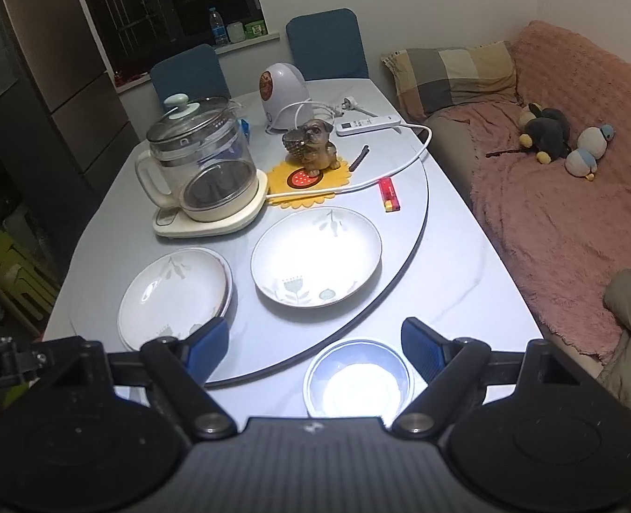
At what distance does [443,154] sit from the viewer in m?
1.383

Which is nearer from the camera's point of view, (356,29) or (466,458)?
(466,458)

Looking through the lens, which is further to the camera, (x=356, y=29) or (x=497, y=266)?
(x=356, y=29)

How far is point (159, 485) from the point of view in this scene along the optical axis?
0.131ft

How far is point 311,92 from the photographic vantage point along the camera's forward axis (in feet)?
3.426

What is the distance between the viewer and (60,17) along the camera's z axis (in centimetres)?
103.1

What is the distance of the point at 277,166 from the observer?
0.721m

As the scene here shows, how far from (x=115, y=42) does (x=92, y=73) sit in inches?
11.40

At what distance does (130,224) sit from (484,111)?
159.0 centimetres

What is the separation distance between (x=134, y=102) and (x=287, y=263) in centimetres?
176.2

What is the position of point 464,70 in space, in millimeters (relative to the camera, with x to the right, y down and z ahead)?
(763, -934, 1470)

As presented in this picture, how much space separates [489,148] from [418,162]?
842mm

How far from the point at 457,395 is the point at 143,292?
0.528 meters

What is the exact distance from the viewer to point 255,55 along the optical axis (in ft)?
5.234

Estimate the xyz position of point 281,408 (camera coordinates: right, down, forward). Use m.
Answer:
(-0.042, 0.187, 0.399)

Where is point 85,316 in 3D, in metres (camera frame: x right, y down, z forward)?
(-0.434, 0.119, 0.546)

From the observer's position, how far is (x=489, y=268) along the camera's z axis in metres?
0.471

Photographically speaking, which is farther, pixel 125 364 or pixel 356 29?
pixel 356 29

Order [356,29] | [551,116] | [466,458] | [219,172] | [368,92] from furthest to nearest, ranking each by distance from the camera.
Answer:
[356,29] > [551,116] > [368,92] > [219,172] > [466,458]

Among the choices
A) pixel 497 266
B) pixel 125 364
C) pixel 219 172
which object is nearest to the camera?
pixel 125 364

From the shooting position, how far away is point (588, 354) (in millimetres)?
647

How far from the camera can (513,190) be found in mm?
1070

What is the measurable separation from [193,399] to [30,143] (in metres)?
1.854
